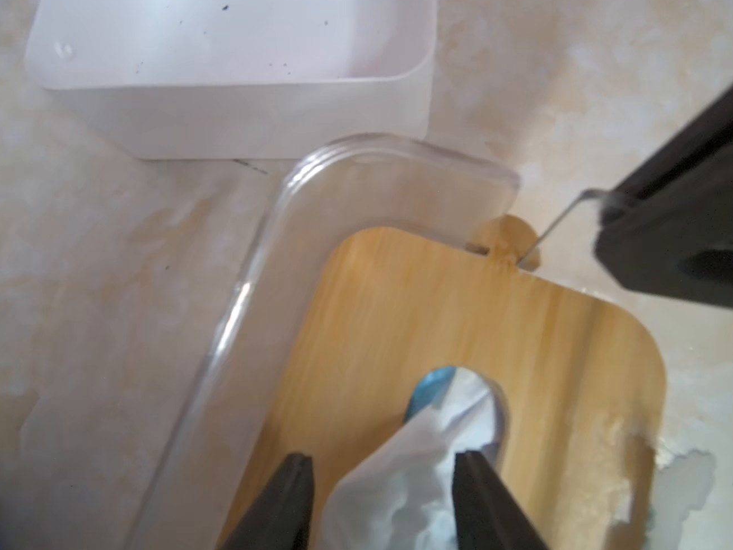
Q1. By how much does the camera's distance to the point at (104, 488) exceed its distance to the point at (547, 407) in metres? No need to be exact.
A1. 0.07

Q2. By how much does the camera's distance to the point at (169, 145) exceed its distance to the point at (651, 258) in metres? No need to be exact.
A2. 0.13

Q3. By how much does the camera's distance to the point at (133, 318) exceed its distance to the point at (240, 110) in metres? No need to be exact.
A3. 0.03

